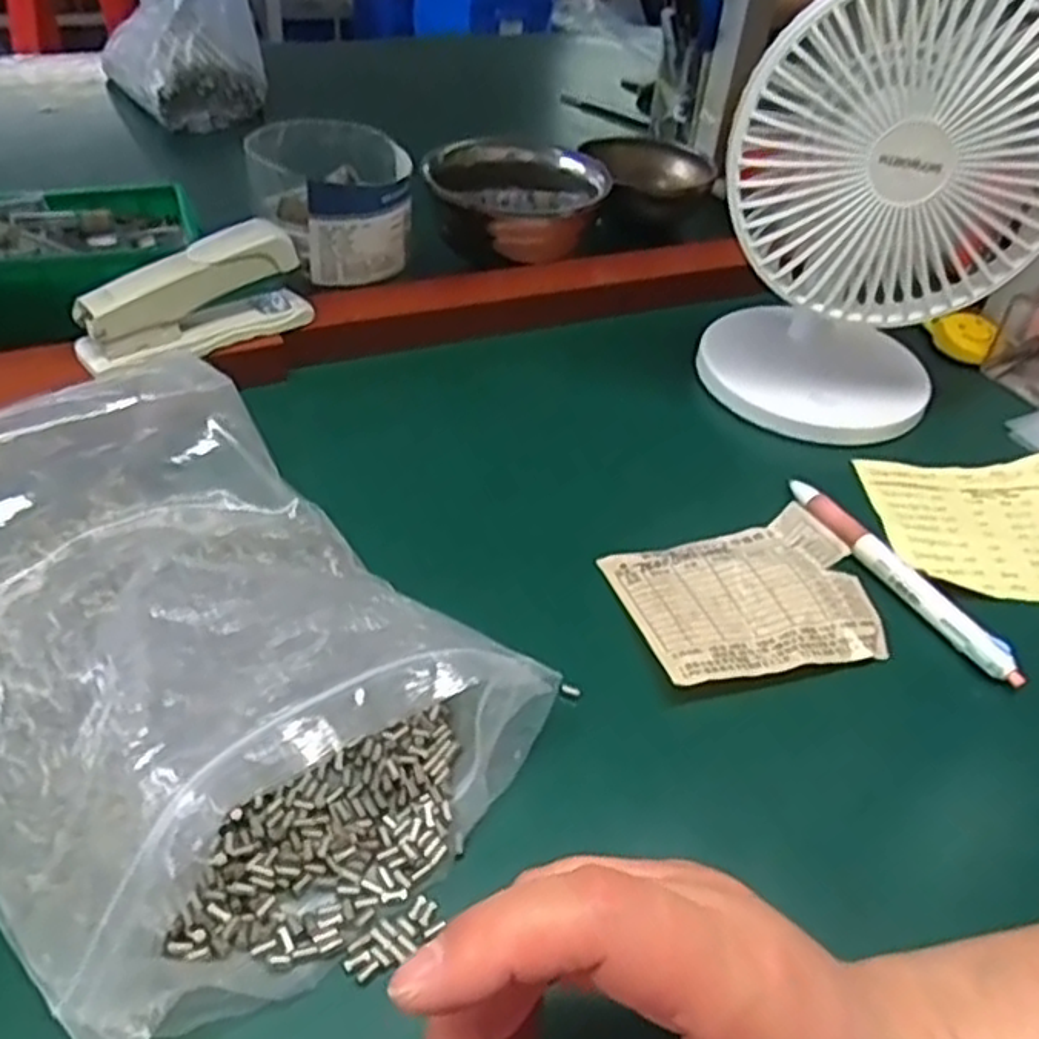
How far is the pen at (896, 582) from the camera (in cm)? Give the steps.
Edges: (790, 488), (1025, 683)
Actual size across the view ≈ 14.1 cm
Apparent size = √((1025 - 790)² + (683 - 488)²) = 305 px
Focal length ≈ 920 px
Depth = focal length × actual size / apparent size = 920 × 14.1 / 305 = 42.5 cm
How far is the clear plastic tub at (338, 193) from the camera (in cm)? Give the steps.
Edges: (250, 200), (412, 200)
Actual size across the view ≈ 10.1 cm
Apparent size = 412 - 250 = 162 px
Depth = focal length × actual size / apparent size = 920 × 10.1 / 162 = 57.4 cm
